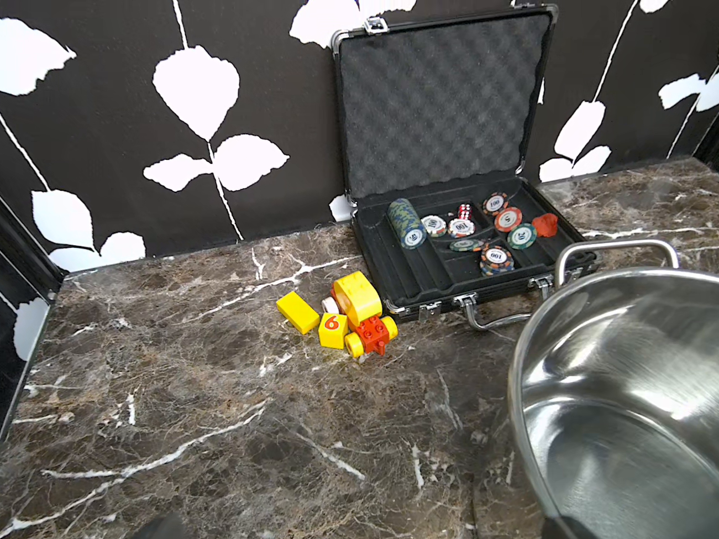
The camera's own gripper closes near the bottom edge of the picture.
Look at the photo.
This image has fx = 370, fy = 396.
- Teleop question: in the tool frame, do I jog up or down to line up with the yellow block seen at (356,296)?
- down
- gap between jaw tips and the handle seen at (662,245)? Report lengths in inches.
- around 13.2 in
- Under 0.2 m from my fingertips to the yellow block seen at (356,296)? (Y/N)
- N
